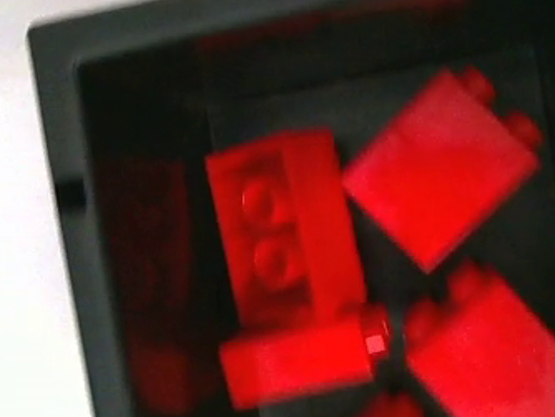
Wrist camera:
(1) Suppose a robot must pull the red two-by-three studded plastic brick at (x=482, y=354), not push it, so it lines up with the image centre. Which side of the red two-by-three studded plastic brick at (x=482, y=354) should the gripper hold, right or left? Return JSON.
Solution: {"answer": "left"}
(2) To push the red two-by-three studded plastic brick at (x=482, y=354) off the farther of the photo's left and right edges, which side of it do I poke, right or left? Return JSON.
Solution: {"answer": "right"}
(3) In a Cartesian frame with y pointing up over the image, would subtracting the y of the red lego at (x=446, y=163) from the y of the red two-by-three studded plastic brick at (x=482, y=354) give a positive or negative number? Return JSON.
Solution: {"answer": "negative"}
